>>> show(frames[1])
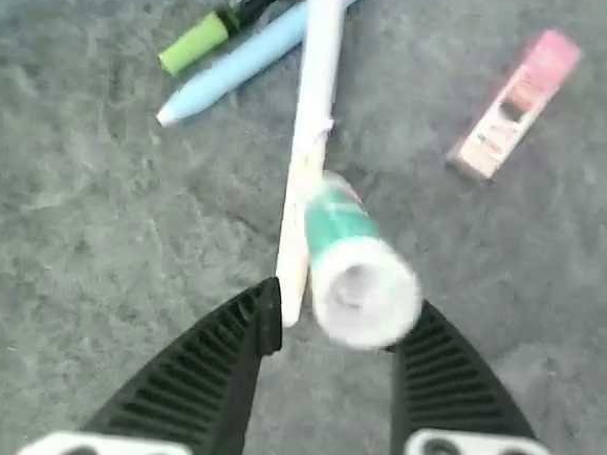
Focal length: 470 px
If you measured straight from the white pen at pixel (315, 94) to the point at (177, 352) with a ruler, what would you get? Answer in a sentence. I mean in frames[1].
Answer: Measured in 3D, the distance from the white pen at pixel (315, 94) to the point at (177, 352) is 10.3 centimeters.
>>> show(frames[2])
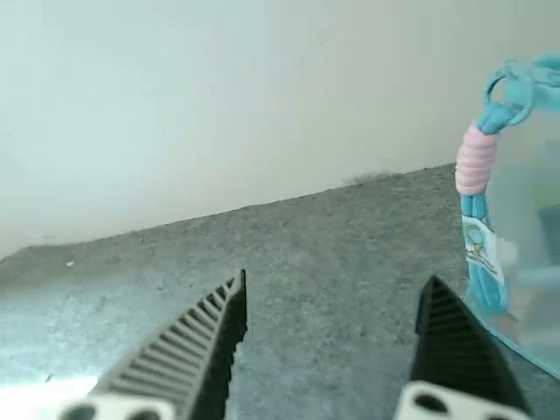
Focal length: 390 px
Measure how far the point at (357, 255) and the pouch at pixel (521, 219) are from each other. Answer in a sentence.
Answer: The segment joining the point at (357, 255) and the pouch at pixel (521, 219) has a length of 16.2 centimeters.
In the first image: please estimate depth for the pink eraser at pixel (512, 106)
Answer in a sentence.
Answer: Along the camera's viewing axis, the pink eraser at pixel (512, 106) is 17.8 centimeters out.
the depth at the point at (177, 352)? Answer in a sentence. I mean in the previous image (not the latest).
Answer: Along the camera's viewing axis, the point at (177, 352) is 9.9 centimeters out.
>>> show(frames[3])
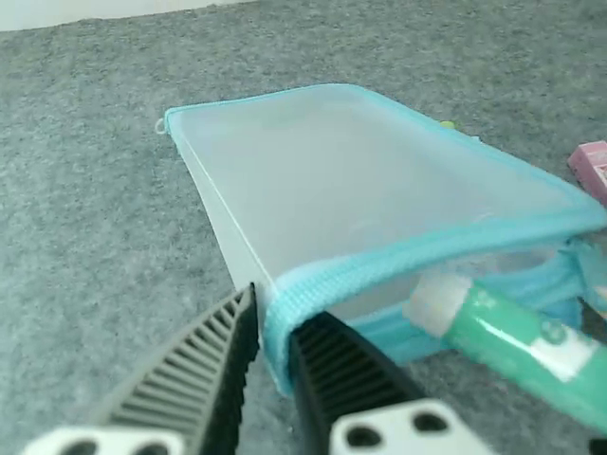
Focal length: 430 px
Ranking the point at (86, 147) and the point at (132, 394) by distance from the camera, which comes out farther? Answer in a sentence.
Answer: Checking the point at (86, 147) against the point at (132, 394), the farther from the camera turns out to be the point at (86, 147).
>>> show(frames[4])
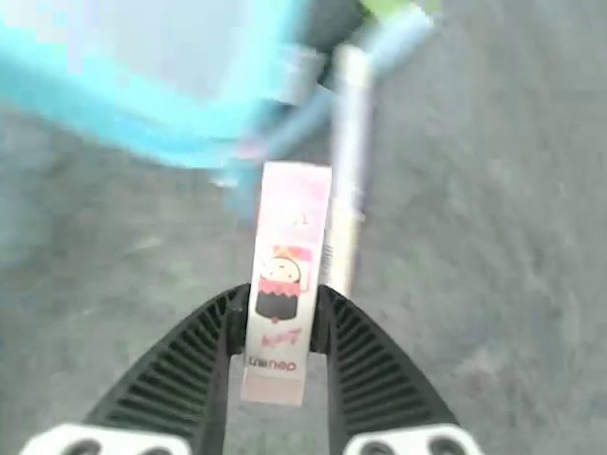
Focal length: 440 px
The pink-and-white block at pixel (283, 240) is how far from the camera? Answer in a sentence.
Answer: From the lens, the pink-and-white block at pixel (283, 240) is about 11.6 centimeters away.
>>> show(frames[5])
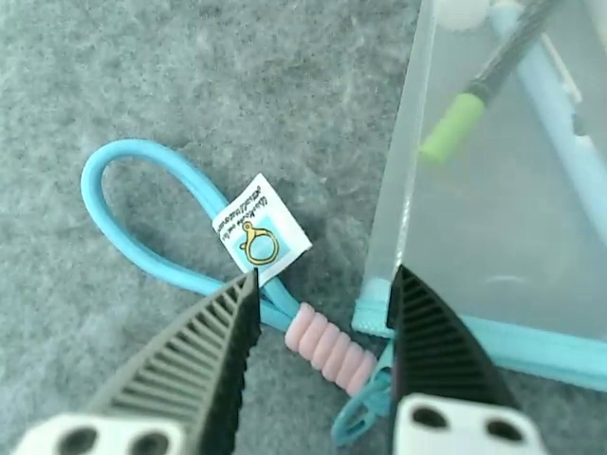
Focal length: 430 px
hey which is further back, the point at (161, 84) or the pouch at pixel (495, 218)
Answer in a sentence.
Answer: Of the point at (161, 84) and the pouch at pixel (495, 218), the more distant from the viewpoint is the point at (161, 84).
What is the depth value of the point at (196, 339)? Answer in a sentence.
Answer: The distance from the camera to the point at (196, 339) is 10.0 centimeters.
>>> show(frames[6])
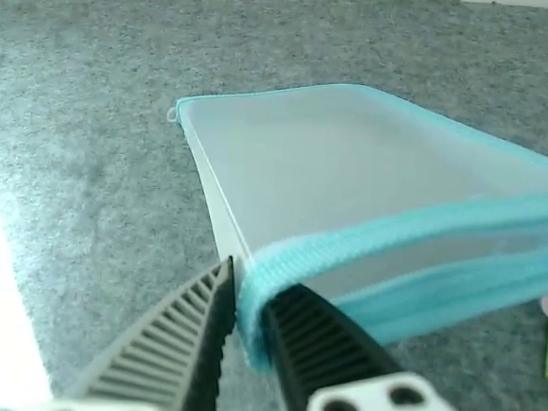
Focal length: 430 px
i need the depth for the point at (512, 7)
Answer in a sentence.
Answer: The distance from the camera to the point at (512, 7) is 37.8 centimeters.
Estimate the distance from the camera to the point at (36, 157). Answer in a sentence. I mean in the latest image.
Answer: From the look of it, the point at (36, 157) is 28.0 centimeters from the camera.
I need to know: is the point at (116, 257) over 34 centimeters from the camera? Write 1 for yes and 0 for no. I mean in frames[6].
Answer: 0
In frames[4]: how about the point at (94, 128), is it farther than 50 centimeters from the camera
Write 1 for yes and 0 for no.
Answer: 0
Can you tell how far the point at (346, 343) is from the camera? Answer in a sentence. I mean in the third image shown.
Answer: Looking through the camera, the point at (346, 343) is about 10.0 centimeters away.
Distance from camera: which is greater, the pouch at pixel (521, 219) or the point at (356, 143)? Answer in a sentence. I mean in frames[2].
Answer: In terms of distance to the camera, between the pouch at pixel (521, 219) and the point at (356, 143) the larger belongs to the point at (356, 143).
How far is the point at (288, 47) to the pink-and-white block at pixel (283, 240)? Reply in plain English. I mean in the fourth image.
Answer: Straight-line distance, the point at (288, 47) to the pink-and-white block at pixel (283, 240): 14.9 centimeters.
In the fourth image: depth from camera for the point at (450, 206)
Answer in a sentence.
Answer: The range from the camera to the point at (450, 206) is 24.0 centimeters.
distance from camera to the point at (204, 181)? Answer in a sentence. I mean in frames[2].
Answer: Looking through the camera, the point at (204, 181) is about 52.5 centimeters away.
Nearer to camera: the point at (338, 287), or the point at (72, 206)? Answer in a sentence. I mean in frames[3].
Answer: Of the two, the point at (338, 287) and the point at (72, 206), the one nearest the camera is the point at (338, 287).
